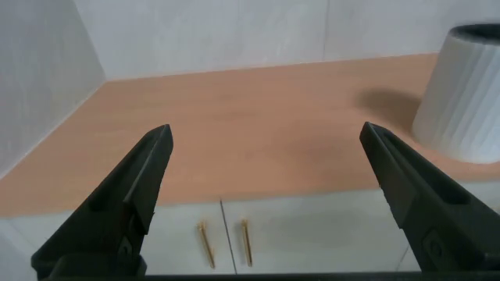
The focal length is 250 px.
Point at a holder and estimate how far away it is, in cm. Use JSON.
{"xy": [461, 94], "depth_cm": 39.1}
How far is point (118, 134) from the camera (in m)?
0.594
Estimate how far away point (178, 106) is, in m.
0.696
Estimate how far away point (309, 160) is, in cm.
46.4
